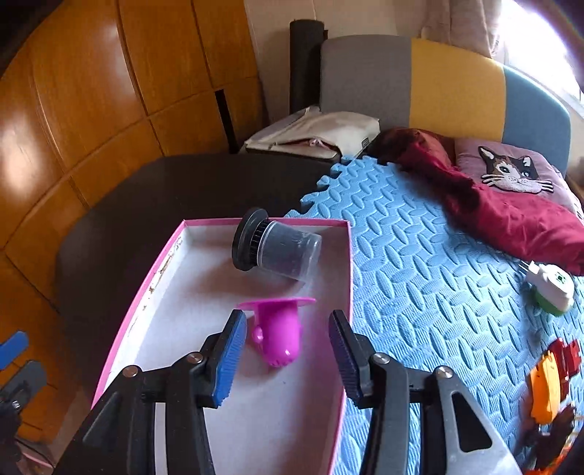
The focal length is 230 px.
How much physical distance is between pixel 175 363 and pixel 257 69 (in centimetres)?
147.4

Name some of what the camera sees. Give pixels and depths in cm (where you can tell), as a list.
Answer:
- black-capped clear jar (273, 252)
- pink-rimmed tray (146, 292): 18.9 cm

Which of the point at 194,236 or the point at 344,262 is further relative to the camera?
the point at 194,236

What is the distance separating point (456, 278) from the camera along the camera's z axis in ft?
0.580

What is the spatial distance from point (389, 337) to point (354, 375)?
0.102m

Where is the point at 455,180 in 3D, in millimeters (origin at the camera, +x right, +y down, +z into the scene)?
(233, -103, 234)

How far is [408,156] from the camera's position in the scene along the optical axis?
0.313 meters

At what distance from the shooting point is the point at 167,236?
311 mm

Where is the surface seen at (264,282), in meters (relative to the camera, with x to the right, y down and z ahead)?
(-0.021, 0.025, 0.205)

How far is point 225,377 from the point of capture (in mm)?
75

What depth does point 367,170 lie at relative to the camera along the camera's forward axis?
323mm

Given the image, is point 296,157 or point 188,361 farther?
point 296,157

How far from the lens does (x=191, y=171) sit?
18.66 inches

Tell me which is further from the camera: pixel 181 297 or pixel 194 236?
pixel 194 236

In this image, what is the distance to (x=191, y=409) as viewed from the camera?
0.051 m

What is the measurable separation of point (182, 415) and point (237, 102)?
4.246ft

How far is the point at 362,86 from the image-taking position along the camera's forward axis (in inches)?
25.37

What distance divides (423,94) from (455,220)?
0.662 meters
